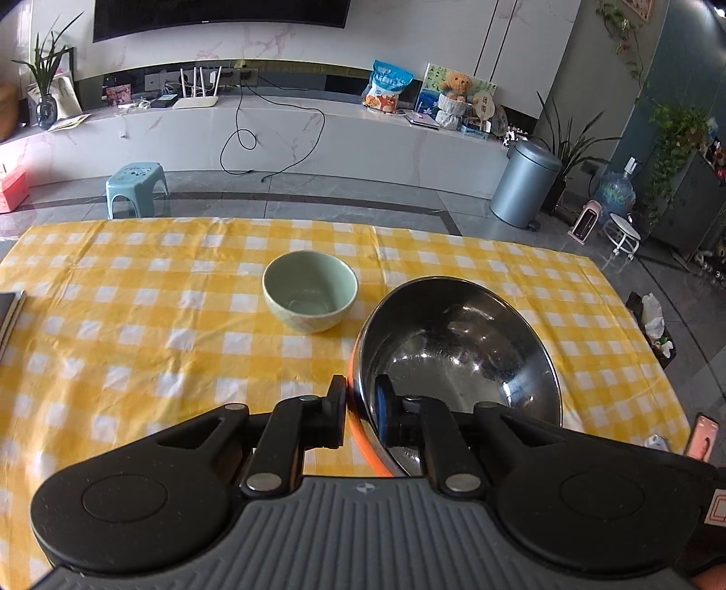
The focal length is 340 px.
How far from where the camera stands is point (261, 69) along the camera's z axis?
127.4 centimetres

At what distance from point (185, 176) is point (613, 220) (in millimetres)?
2435

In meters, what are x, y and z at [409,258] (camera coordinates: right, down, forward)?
(0.068, -0.065, 0.494)

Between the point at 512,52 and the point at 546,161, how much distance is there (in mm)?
666

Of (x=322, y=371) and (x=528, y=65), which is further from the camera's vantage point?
(x=528, y=65)

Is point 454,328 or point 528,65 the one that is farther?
point 528,65

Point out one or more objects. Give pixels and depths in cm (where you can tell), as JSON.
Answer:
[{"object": "yellow checked tablecloth", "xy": [136, 318], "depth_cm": 32.7}, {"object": "pale green bowl", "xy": [311, 295], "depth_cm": 38.6}, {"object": "large steel bowl", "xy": [458, 350], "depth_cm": 20.5}, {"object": "blue stool", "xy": [136, 186], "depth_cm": 95.5}, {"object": "phone", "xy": [701, 436]}, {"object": "grey bin", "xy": [524, 182], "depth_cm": 140.5}]

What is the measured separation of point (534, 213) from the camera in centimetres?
150.9

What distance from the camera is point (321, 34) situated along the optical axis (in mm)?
1178

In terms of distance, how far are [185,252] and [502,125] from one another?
1750 millimetres

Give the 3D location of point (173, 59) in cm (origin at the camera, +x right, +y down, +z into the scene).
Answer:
(-90.7, -115.9, 110.5)

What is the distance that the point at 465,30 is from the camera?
3.952 ft

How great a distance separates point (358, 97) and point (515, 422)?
1.758 m

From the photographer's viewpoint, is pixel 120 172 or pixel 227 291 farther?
pixel 120 172

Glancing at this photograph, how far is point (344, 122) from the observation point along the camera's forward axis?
4.284 ft

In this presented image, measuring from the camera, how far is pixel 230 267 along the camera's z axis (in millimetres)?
410

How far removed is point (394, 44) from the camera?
1253 mm

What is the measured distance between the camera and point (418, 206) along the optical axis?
147.1 centimetres
